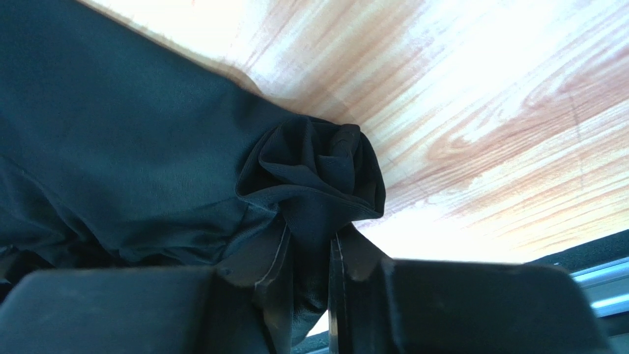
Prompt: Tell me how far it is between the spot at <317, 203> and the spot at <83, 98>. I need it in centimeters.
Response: 12.3 centimeters

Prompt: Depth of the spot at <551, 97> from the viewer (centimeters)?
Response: 11.2 centimeters

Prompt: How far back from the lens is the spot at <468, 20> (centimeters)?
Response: 10.5 centimeters

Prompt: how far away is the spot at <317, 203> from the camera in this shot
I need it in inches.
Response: 4.3 inches

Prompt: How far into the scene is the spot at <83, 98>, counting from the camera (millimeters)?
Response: 146 millimeters

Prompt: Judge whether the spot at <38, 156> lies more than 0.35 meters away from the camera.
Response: no

